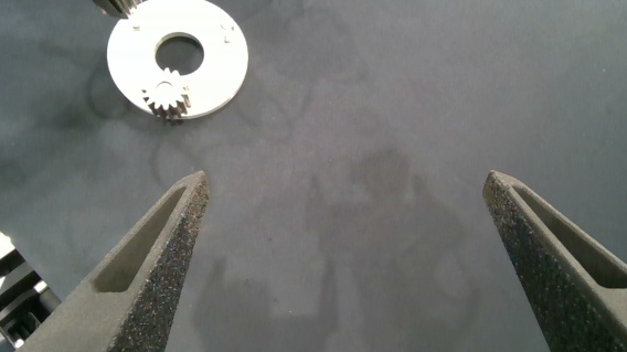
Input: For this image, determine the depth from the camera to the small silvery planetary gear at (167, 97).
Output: ~34.4 centimeters.
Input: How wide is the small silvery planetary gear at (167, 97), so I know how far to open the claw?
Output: ~4.0 centimeters.
